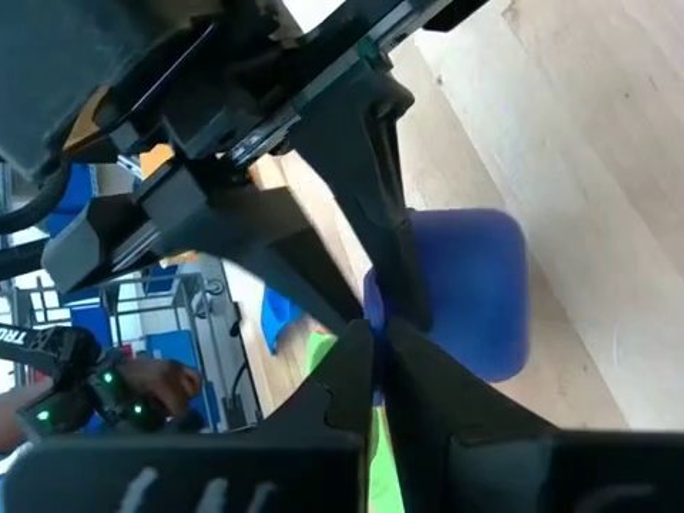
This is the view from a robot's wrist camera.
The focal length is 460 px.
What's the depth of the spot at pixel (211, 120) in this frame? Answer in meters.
Roughly 0.122 meters

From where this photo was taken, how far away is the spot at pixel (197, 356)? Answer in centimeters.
Roughly 323.9 centimeters

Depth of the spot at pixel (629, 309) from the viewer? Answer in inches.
Roughly 7.0 inches

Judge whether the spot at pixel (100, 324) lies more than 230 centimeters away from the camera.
Yes

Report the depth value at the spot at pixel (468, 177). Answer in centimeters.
Roughly 24.0 centimeters

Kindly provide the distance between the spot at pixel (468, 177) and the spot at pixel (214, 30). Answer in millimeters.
Roughly 160 millimeters

